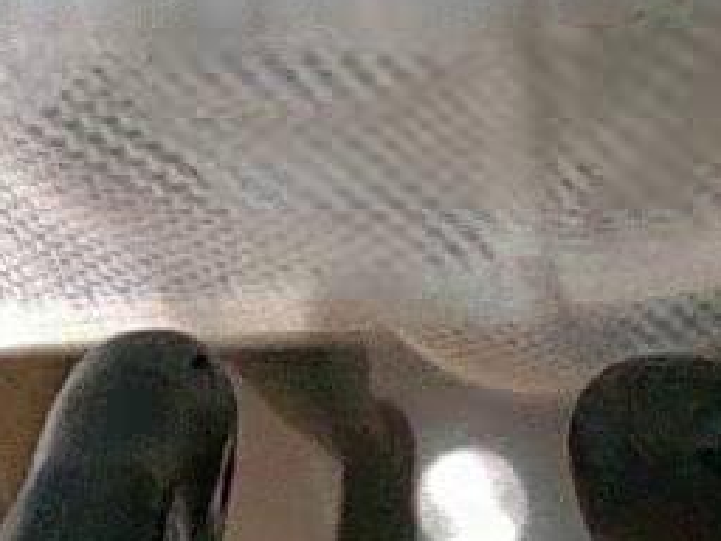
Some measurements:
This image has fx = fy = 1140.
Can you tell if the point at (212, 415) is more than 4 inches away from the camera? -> no
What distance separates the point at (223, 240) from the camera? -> I'd estimate 5.6 inches.
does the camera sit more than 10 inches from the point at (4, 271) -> no
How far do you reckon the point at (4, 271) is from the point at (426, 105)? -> Roughly 2.6 inches.
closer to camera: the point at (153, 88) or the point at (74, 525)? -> It's the point at (74, 525).
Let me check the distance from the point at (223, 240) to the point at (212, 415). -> Roughly 2.2 inches in a straight line.
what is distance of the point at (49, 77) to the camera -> Estimated at 4.9 inches.
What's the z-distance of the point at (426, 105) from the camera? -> I'd say 4.7 inches.
